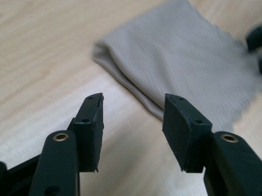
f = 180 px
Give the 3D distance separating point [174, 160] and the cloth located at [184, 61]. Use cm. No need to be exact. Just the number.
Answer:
9
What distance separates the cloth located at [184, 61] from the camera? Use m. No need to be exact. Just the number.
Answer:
0.17
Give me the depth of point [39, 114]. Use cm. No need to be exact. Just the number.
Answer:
13
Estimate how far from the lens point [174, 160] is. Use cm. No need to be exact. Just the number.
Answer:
12
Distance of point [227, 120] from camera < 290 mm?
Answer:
yep
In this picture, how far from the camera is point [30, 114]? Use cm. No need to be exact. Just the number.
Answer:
13
